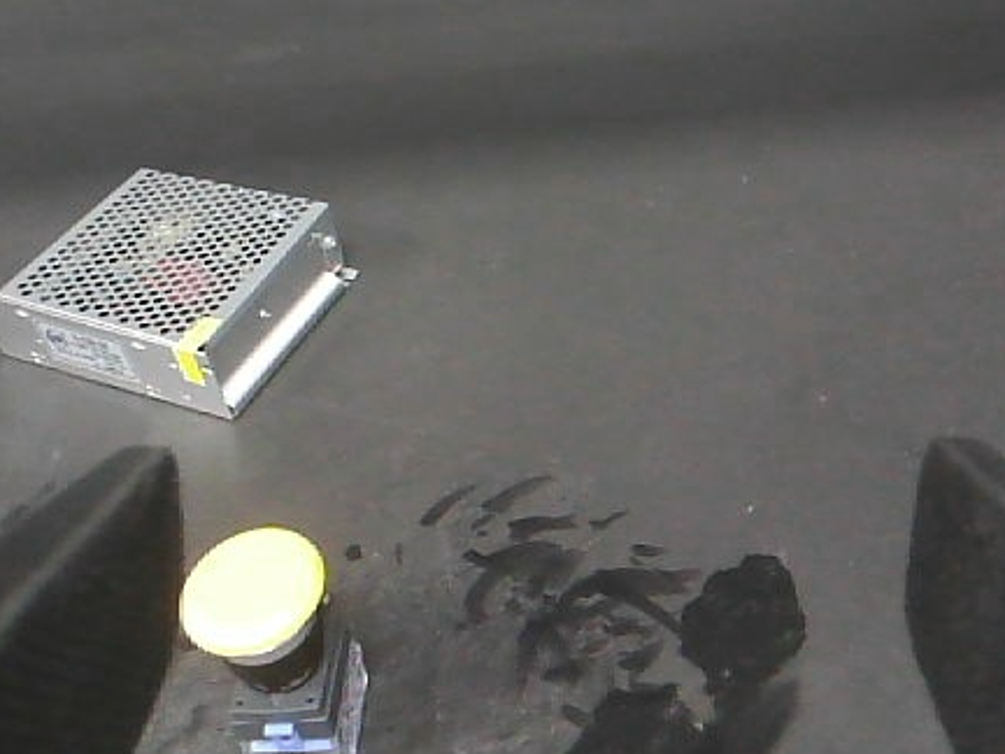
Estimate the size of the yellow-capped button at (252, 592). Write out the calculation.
Physical span ≈ 3.7 cm
Endpoints: (221, 655), (285, 528)
Span in the image = sqrt((285 - 221)^2 + (655 - 528)^2) = 142 px
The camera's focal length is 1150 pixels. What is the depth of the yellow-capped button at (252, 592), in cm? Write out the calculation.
Depth = focal length * physical span / span in the image = 1150 * 3.7 / 142 = 30.0 cm
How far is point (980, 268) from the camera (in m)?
0.48
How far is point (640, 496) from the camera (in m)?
0.41
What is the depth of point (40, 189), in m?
0.62
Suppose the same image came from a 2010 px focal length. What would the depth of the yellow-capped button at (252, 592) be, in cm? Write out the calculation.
Depth = focal length * physical span / span in the image = 2010 * 3.7 / 142 = 52.4 cm
